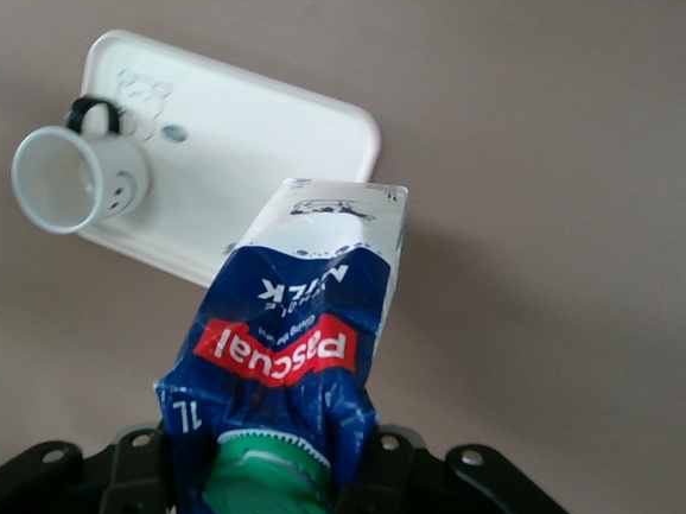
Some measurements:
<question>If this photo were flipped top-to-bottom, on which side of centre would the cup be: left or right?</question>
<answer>left</answer>
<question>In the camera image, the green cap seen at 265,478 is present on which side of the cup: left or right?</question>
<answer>right</answer>
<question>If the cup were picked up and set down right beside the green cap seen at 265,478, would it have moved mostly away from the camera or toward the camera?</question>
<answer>toward the camera</answer>
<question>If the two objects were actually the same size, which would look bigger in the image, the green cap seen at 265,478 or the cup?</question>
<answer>the green cap</answer>
